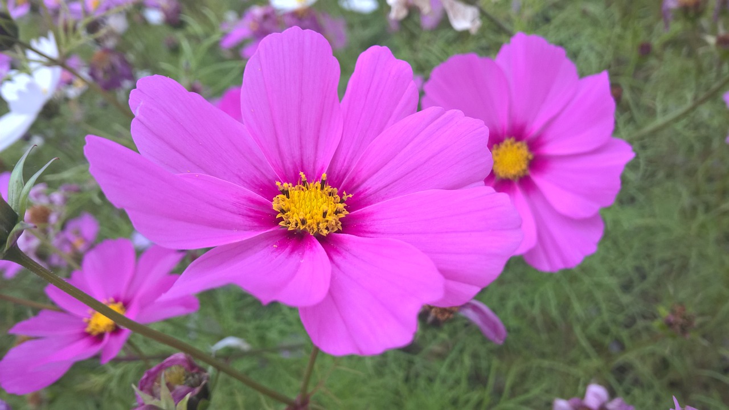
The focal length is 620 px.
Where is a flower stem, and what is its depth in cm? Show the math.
Location: (137, 327)
Edge pixels: (5, 254), (294, 404)
Size in the image = √((294 - 5)² + (404 - 254)²) = 326 px
True size ≈ 5.2 cm
Distance = focal length · true size / size in the image = 620 · 5.2 / 326 = 9.9 cm
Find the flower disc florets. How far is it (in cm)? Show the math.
Location: (310, 206)
Edge pixels: (273, 199), (348, 213)
Size in the image = √((348 - 273)² + (213 - 199)²) = 76 px
True size ≈ 1.5 cm
Distance = focal length · true size / size in the image = 620 · 1.5 / 76 = 12.2 cm
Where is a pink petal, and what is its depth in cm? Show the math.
Location: (176, 200)
Edge pixels: (90, 168), (267, 229)
Size in the image = √((267 - 90)² + (229 - 168)²) = 187 px
True size ≈ 3.1 cm
Distance = focal length · true size / size in the image = 620 · 3.1 / 187 = 10.3 cm
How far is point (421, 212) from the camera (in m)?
0.109
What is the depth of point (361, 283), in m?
0.104
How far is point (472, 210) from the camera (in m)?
0.104
